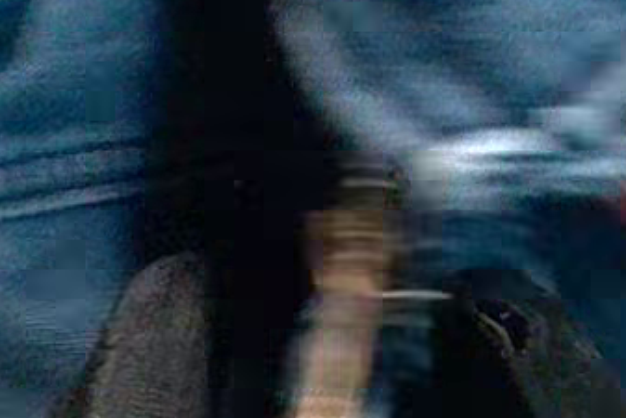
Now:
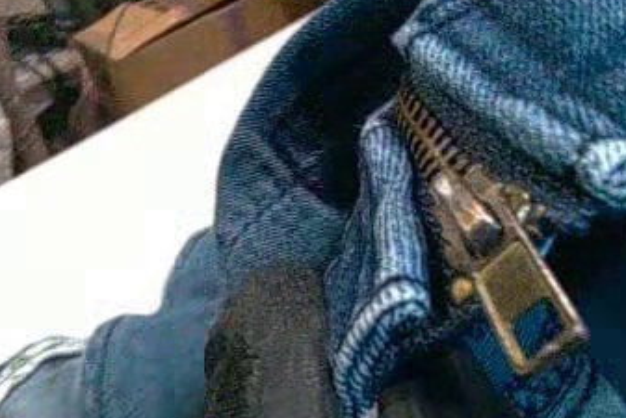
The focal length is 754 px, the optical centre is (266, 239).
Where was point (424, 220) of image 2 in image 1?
moved
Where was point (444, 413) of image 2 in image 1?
on the gripper
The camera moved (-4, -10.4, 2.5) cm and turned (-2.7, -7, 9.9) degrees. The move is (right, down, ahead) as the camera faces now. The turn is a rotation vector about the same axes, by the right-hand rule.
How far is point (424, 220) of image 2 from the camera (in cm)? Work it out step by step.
Match in image 1: it moved, so can't triangulate
Depth ≈ 7.4 cm
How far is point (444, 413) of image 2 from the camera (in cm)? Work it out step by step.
Match in image 1: it moves with the camera, so can't triangulate
Depth ≈ 6.4 cm
